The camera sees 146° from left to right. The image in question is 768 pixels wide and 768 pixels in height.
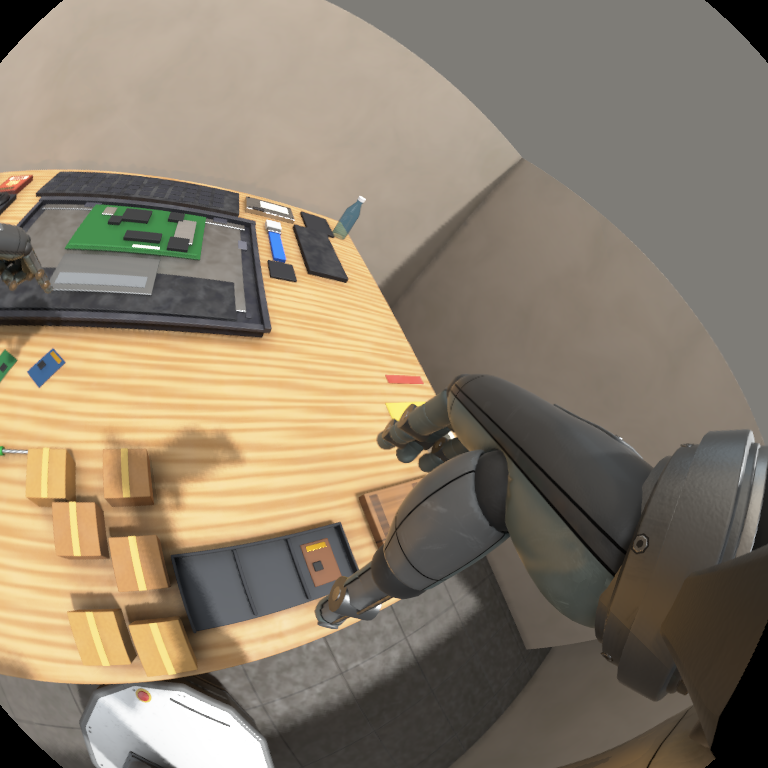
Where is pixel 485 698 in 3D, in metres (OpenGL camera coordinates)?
(0.561, -1.738, -0.940)

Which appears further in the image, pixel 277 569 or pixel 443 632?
pixel 443 632

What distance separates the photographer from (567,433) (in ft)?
0.227

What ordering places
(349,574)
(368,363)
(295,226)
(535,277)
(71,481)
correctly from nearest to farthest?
1. (71,481)
2. (349,574)
3. (368,363)
4. (295,226)
5. (535,277)

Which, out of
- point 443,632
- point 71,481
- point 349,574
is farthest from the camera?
point 443,632

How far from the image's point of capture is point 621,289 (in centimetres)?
108.5

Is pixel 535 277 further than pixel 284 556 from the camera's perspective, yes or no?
Yes

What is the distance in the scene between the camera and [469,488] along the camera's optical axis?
0.081m

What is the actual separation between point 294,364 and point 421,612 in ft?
4.336

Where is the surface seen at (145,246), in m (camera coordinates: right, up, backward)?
(-0.612, 0.353, -0.546)

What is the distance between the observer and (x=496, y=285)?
1.633m

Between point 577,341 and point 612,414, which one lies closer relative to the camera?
point 612,414

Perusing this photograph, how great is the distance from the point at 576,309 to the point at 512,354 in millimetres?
442

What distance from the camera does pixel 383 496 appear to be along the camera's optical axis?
58.6cm

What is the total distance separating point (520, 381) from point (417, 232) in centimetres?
111.3

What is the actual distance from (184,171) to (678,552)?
1596mm

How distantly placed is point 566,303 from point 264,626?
5.531ft

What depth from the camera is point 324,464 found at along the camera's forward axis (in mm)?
584

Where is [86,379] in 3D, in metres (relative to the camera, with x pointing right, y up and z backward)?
(-0.545, 0.008, -0.361)

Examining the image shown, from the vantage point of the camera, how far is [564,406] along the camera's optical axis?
1.334 m

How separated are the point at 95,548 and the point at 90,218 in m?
0.851

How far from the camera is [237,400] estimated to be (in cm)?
55.0

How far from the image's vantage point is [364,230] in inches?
63.35
